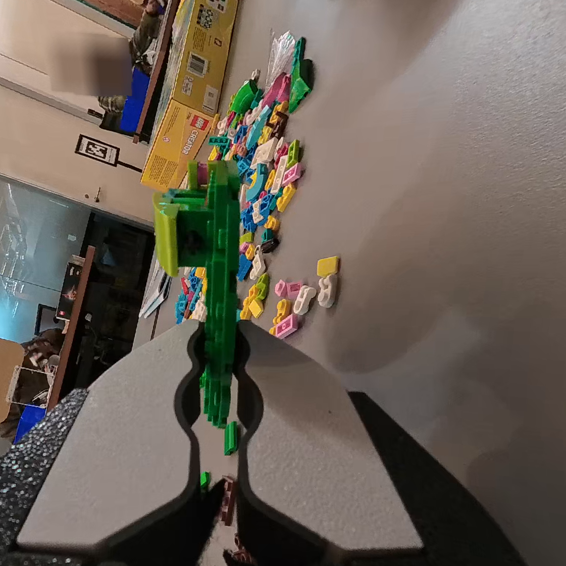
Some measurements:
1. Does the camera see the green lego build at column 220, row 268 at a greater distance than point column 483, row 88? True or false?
False.
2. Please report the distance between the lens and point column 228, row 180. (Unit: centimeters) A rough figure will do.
11 cm.
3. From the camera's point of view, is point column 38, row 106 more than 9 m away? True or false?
False.
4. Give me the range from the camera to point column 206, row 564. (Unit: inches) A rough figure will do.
8 in.
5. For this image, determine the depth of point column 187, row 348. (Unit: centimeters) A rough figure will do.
11 cm.
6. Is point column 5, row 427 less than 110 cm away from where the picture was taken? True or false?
False.
